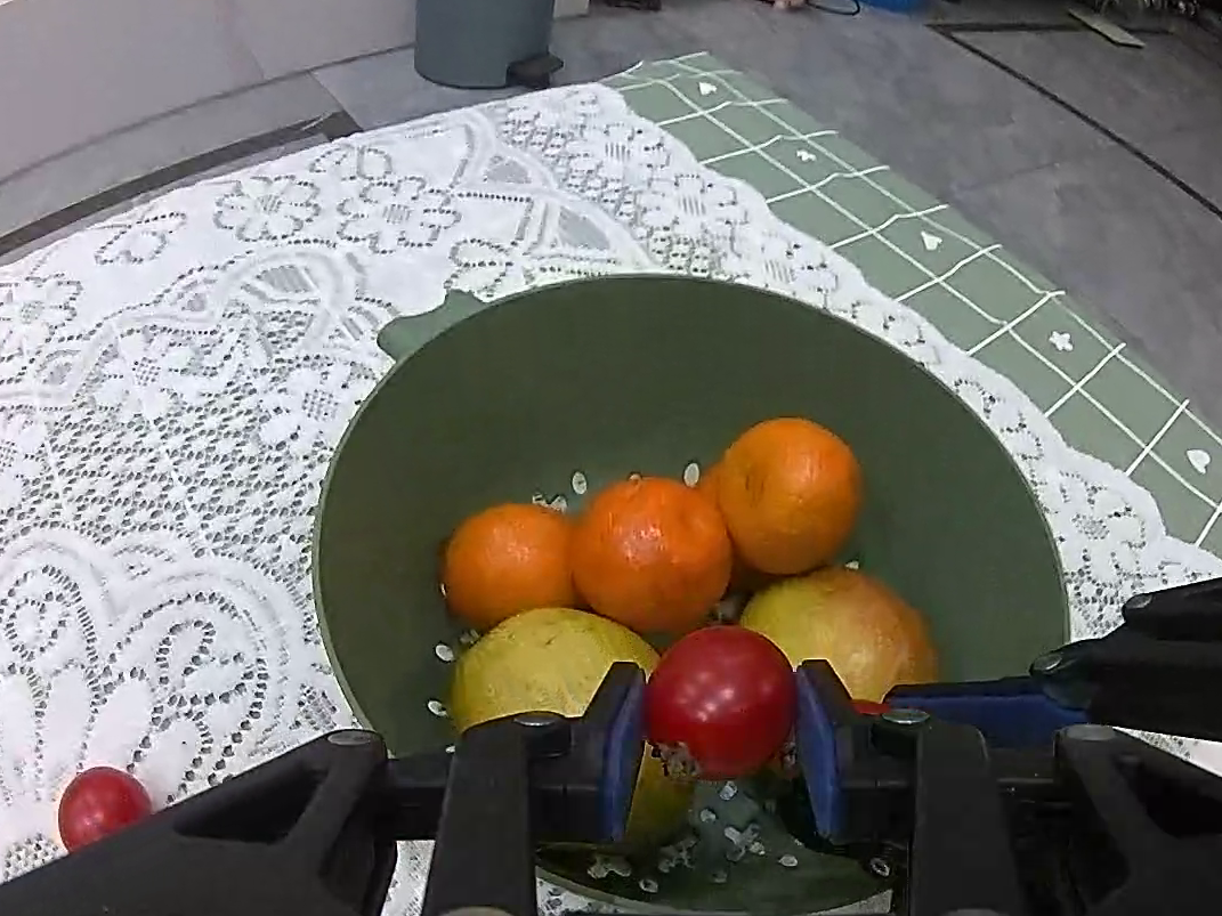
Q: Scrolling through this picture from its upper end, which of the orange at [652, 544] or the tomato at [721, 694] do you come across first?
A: the orange
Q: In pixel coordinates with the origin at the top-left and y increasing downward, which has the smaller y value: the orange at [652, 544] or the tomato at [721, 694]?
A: the orange
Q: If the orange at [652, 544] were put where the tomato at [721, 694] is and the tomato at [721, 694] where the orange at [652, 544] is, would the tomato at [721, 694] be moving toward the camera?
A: no
